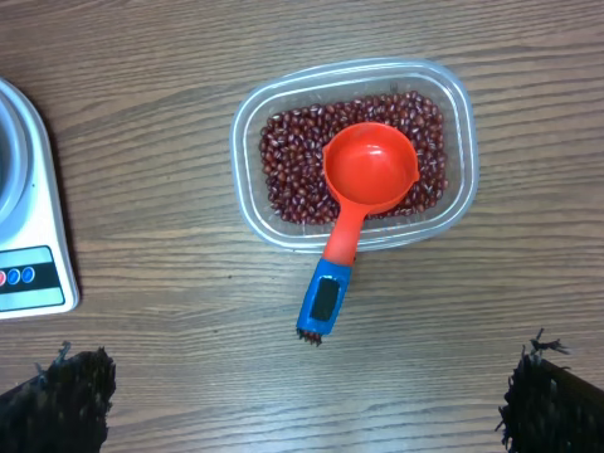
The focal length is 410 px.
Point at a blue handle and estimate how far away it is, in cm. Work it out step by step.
Pixel: (324, 300)
Opposite edges: (313, 331), (335, 264)
Size in the image = √((335 - 313)² + (331 - 264)²) = 71 px
Physical size ≈ 4.4 cm
Depth = focal length × physical size / size in the image = 410 × 4.4 / 71 = 25.4 cm
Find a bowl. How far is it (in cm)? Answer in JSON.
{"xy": [337, 82], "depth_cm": 27.1}
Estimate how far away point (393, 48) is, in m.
0.329
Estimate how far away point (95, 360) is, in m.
0.087
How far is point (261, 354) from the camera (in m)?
0.359
